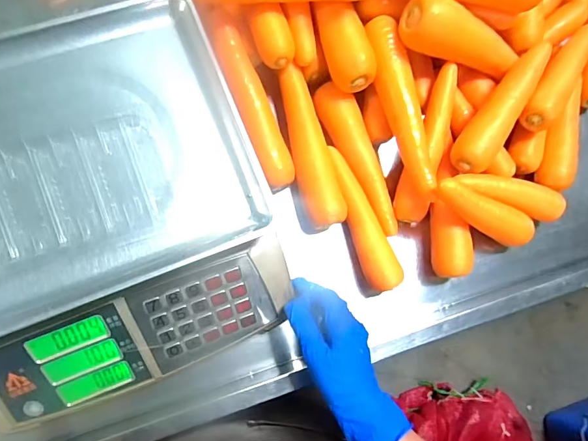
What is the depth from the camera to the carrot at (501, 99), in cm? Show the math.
Edges: (544, 41), (460, 173)
Actual span across the line of sight ≈ 19.4 cm
Span in the image = √((544 − 460)² + (173 − 41)²) = 156 px
Focal length ≈ 410 px
Depth = focal length × actual span ÷ span in the image = 410 × 19.4 ÷ 156 = 51.0 cm
